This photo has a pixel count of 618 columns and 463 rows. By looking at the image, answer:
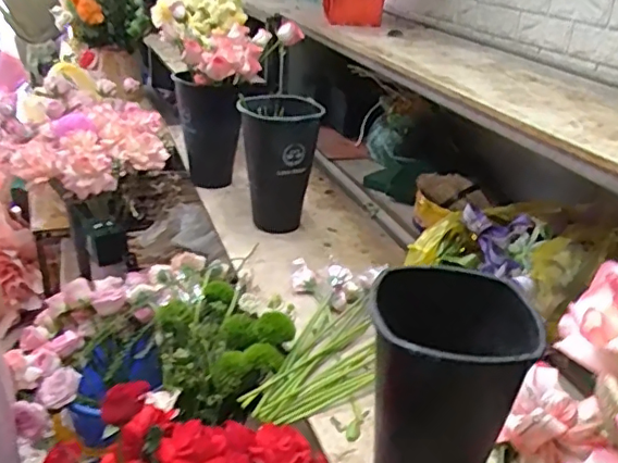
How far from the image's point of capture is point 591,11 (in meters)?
1.410

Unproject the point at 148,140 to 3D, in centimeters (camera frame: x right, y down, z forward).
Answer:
(-34.3, -19.4, 129.9)

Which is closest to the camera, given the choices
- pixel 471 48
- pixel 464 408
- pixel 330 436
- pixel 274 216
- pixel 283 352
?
pixel 464 408

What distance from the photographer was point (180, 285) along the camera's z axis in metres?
1.190

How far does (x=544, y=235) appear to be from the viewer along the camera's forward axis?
121.4cm

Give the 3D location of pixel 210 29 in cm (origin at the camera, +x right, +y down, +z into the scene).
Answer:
(-30.2, -62.0, 186.4)

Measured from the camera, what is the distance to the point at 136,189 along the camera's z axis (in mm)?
2068

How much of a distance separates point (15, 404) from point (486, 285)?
0.814 m

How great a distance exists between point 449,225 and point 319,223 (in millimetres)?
393

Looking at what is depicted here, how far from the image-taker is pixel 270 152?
4.562 ft

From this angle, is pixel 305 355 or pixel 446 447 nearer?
pixel 446 447

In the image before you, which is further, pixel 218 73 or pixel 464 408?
pixel 218 73

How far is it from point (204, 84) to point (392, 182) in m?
0.559

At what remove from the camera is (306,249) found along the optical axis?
1.405m

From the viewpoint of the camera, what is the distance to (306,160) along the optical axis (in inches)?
54.36

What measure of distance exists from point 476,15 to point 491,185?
63.7cm

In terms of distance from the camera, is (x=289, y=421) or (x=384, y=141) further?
(x=384, y=141)

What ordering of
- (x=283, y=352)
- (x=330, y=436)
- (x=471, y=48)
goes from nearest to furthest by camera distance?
(x=330, y=436)
(x=283, y=352)
(x=471, y=48)

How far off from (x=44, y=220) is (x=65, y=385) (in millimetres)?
1428

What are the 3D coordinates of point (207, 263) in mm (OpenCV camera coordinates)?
(-210, 66, 1252)

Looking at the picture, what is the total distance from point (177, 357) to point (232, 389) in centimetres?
12.5

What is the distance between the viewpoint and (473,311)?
2.353 ft

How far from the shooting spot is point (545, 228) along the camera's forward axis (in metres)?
1.221
